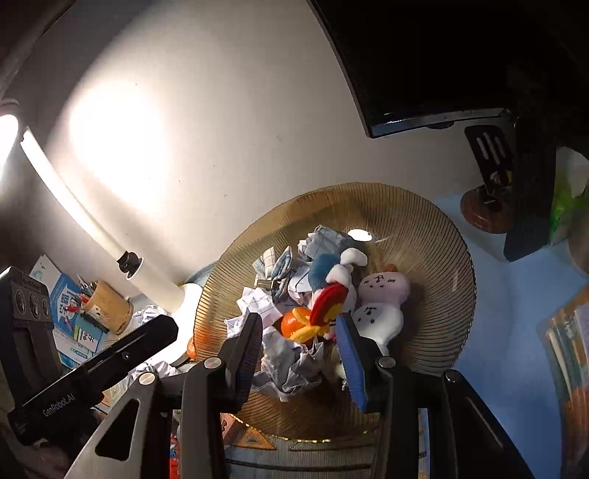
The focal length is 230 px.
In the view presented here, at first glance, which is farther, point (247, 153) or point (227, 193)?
point (227, 193)

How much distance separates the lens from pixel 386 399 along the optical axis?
60 mm

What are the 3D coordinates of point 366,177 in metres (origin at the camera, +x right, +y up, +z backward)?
(0.088, 0.106, -0.267)

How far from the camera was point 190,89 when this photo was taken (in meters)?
0.178

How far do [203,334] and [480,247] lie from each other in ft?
1.088

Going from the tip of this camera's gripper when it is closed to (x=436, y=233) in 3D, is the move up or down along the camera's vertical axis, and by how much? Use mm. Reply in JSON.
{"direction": "up", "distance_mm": 61}

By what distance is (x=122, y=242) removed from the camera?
1.098 ft

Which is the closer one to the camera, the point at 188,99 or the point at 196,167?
the point at 188,99

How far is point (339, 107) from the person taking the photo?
20.4 centimetres

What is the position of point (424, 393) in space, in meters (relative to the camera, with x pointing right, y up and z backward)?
(0.045, -0.047, -0.061)

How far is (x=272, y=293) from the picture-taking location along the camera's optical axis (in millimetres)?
223

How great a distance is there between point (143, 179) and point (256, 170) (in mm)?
169

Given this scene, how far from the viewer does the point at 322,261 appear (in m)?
0.190

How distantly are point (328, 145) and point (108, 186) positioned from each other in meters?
0.334

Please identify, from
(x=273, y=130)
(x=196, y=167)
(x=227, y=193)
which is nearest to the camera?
(x=273, y=130)

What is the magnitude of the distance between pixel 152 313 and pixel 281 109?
0.344 meters

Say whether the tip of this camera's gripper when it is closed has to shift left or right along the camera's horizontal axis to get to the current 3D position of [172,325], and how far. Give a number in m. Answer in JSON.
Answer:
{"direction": "left", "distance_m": 0.076}

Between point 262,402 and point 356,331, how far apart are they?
11.3 centimetres

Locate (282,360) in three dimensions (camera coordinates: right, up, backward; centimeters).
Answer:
(-1.1, -7.3, -15.6)

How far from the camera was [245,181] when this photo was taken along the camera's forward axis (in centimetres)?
27.2

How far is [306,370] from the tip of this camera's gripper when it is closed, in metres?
0.052

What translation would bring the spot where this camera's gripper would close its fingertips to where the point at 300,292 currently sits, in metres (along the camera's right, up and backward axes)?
(0.002, 0.008, -0.076)

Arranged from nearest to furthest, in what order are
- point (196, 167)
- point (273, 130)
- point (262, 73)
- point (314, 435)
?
point (314, 435) < point (262, 73) < point (273, 130) < point (196, 167)

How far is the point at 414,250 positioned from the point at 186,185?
288 millimetres

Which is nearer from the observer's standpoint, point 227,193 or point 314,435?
point 314,435

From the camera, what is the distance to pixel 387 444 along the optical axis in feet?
0.136

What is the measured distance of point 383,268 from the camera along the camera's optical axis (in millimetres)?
227
